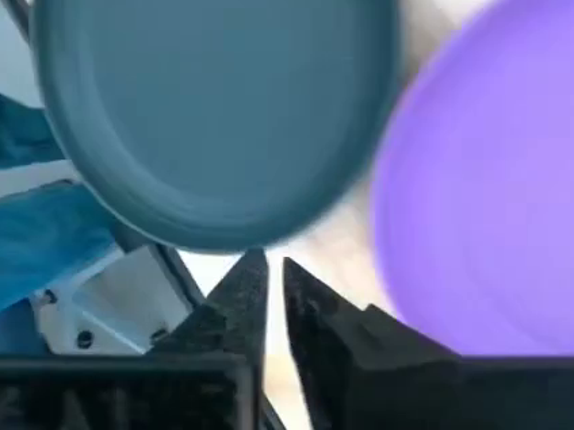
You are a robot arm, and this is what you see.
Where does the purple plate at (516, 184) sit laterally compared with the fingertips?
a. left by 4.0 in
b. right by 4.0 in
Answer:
b
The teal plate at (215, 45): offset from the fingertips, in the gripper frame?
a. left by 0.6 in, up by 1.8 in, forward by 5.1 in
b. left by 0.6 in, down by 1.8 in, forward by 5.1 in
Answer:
a
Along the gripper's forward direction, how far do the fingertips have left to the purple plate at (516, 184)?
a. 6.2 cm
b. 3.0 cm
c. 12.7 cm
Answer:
a
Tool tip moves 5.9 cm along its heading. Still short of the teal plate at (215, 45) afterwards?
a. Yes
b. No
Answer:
a
